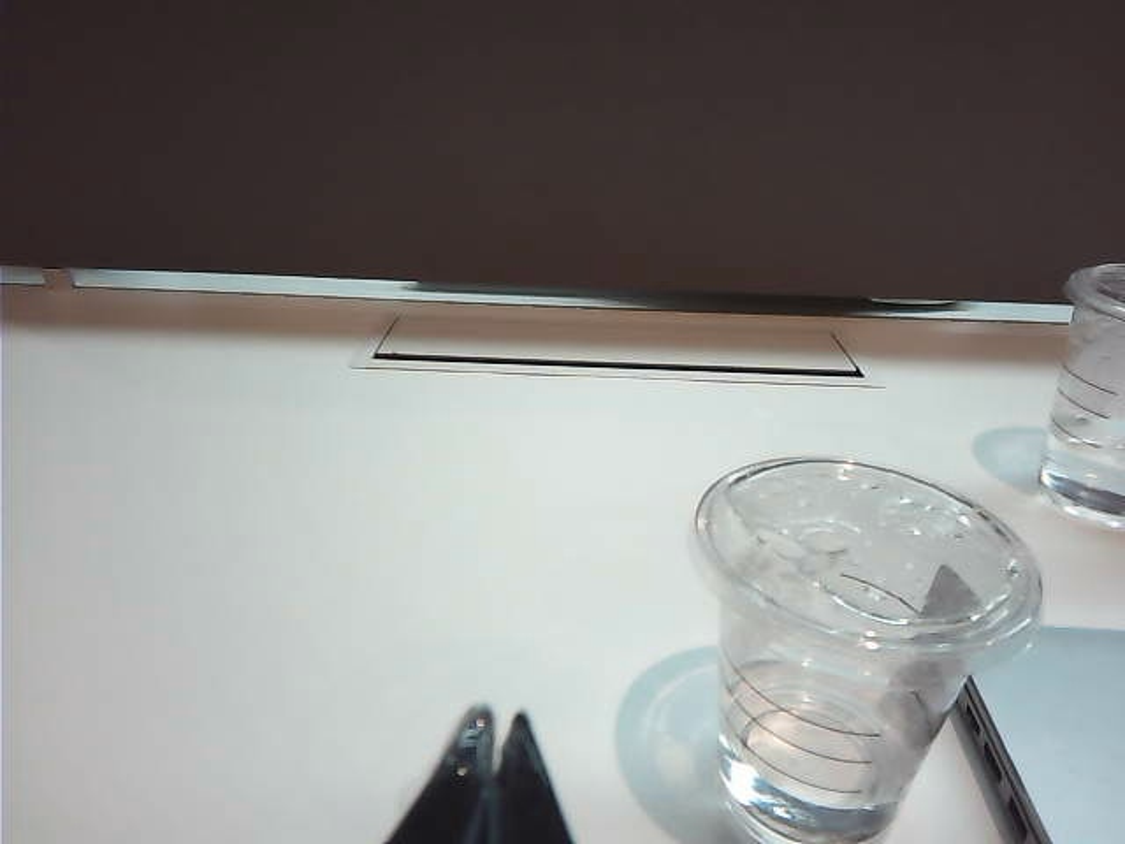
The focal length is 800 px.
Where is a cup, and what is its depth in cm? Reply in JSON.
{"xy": [1083, 458], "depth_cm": 44.7}
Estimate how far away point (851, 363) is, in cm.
66.3
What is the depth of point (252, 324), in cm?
71.9
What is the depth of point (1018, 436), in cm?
54.7
